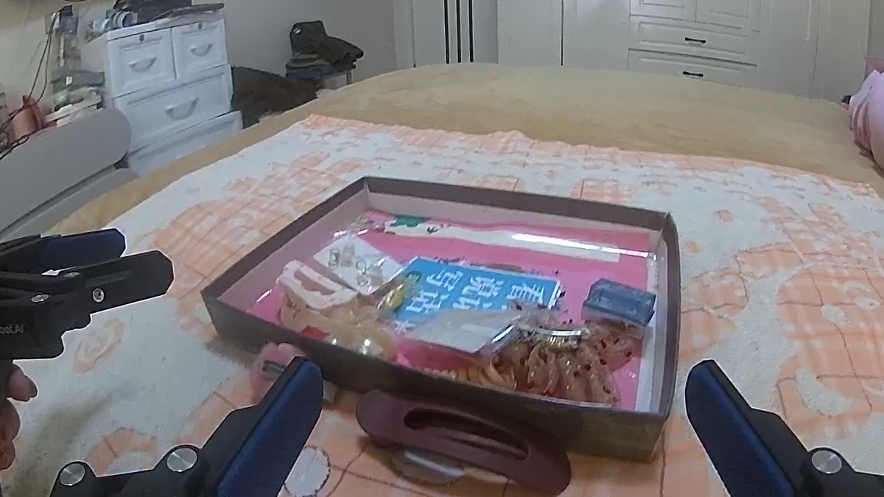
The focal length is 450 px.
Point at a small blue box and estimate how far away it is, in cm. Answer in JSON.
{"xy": [608, 302], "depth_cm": 27.7}
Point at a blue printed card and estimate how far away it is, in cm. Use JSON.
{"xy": [444, 285], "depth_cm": 33.5}
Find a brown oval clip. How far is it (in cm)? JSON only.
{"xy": [506, 448], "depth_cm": 19.8}
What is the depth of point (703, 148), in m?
0.686
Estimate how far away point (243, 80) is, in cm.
151.9
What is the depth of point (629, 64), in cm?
245.4
